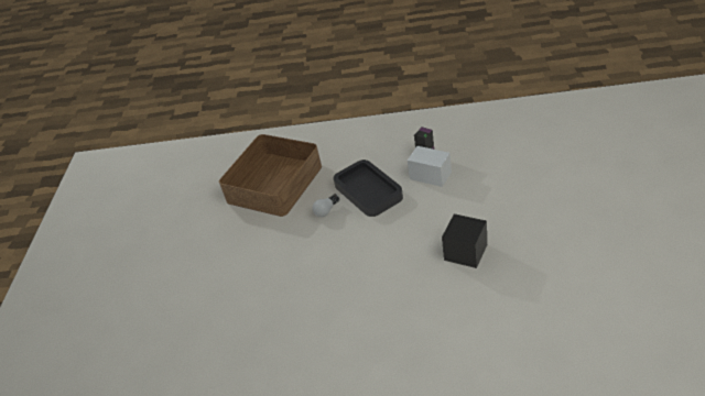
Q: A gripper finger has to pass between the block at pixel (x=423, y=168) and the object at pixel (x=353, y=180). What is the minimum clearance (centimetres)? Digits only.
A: 2.7
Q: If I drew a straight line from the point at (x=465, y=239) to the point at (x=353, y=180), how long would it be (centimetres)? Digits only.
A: 23.4
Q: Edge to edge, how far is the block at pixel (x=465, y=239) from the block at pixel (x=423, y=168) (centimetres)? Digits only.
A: 10.3
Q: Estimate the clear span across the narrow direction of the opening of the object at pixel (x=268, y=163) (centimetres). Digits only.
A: 10.6
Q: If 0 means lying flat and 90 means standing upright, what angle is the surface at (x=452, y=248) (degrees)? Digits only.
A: 90
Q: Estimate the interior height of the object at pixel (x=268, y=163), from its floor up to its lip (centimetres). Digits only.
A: 3.9
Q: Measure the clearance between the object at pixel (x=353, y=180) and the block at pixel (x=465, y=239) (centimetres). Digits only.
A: 10.7
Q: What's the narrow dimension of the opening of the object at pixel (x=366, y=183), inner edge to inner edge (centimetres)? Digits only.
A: 5.0
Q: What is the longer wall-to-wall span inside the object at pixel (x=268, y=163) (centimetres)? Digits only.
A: 12.0
